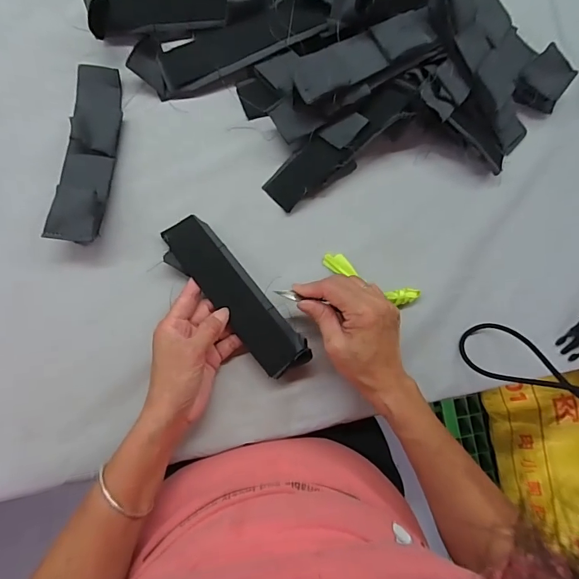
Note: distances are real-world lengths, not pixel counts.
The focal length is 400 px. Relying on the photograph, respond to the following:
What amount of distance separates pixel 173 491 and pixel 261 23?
493 mm

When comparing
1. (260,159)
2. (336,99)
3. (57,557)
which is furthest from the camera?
(260,159)

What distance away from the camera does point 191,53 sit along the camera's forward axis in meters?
0.435

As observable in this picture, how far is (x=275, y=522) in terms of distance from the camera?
30.5cm

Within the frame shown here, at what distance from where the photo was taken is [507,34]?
45.7cm

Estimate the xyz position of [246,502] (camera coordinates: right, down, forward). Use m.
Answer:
(-0.036, 0.178, 0.336)

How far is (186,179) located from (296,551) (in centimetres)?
35.9

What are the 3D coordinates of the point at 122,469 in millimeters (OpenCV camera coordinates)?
(-138, 149, 333)

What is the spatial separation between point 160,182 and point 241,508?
327mm

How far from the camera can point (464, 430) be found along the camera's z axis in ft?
3.432

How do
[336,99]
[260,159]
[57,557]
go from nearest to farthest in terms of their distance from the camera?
[57,557] → [336,99] → [260,159]

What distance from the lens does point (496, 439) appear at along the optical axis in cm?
94.5

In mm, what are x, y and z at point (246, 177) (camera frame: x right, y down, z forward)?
(-47, -124, 444)

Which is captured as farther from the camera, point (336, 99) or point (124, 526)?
point (336, 99)

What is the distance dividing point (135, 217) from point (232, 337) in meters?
0.162

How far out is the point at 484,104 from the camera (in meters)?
0.448

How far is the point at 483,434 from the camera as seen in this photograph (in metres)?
1.030

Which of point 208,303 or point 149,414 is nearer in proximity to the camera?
point 149,414

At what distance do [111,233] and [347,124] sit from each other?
0.891 ft

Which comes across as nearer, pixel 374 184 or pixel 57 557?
pixel 57 557

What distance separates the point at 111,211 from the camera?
416 millimetres

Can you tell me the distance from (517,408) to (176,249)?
2.729ft

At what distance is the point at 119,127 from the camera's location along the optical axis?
413mm
